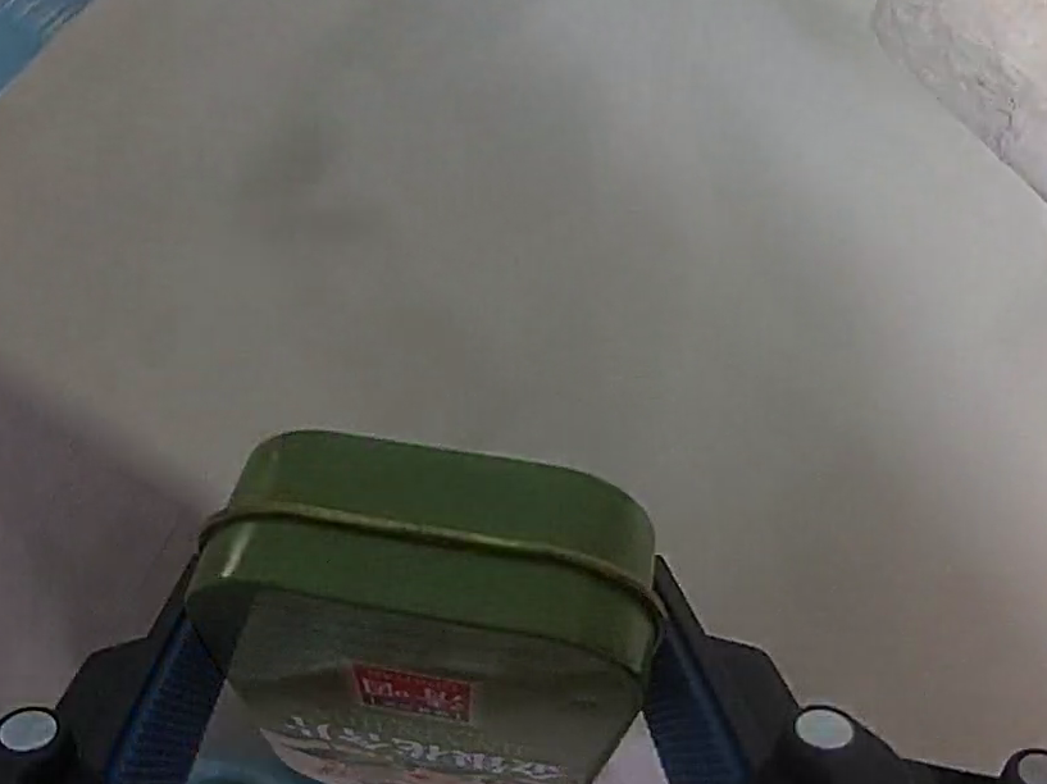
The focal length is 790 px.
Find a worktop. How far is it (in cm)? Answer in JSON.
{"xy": [554, 104], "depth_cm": 29.3}
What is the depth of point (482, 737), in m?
0.109
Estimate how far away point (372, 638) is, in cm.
9.4
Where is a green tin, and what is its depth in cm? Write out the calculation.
Position in the image: (426, 565)
Edge pixels: (185, 588), (652, 657)
Size in pixels = √((652 - 185)² + (657 - 588)²) = 472 px
Real size ≈ 5.9 cm
Depth = focal length · real size / size in pixels = 790 · 5.9 / 472 = 9.9 cm
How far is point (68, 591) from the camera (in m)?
0.927
